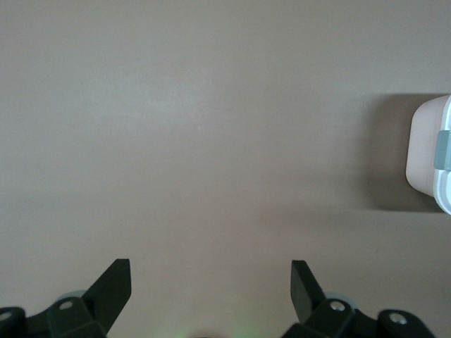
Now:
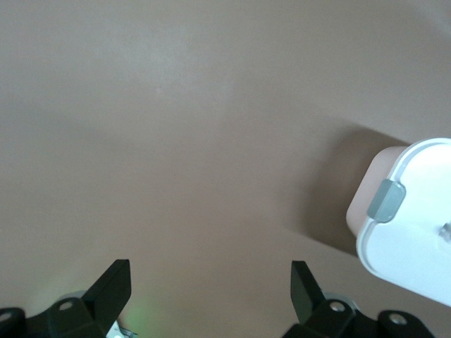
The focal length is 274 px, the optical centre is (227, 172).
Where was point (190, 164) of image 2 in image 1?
[248, 182]
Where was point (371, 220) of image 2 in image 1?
[441, 172]
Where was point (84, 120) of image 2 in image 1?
[142, 178]
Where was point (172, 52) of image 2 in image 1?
[200, 91]
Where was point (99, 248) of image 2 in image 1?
[190, 288]
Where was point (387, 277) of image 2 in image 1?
out of view
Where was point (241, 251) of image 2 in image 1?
[321, 244]
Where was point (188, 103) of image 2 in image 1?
[229, 129]
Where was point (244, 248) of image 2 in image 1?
[323, 241]
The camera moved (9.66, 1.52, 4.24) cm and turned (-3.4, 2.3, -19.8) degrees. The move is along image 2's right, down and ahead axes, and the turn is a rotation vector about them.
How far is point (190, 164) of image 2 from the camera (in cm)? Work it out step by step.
Match in image 1: (248, 182)
Lens distortion: small
With the camera's turn undone = (248, 182) rotated by (3.4, -2.3, 19.8) degrees = (235, 171)
Shift in x = 235 - 190 = 45 px
Pixels from centre = 235 - 227 = 8 px
Depth = (focal length * move right - pixels from centre * move ahead) / shift = (274 * 9.66 - 8 * 4.24) / 45 = (2646.84 - 33.92) / 45 = 2612.92 / 45 = 58.1 cm
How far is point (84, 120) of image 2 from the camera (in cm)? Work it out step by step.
Match in image 1: (142, 178)
Lens distortion: small
With the camera's turn undone = (142, 178) rotated by (3.4, -2.3, 19.8) degrees = (136, 130)
Shift in x = 136 - 84 = 52 px
Pixels from centre = 136 - 227 = -91 px
Depth = (focal length * move right - pixels from centre * move ahead) / shift = (274 * 9.66 - (-91) * 4.24) / 52 = (2646.84 - (-385.84)) / 52 = 3032.68 / 52 = 58.3 cm
